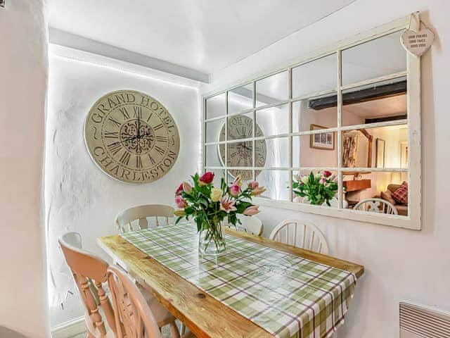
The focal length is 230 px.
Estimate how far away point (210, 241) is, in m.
1.315
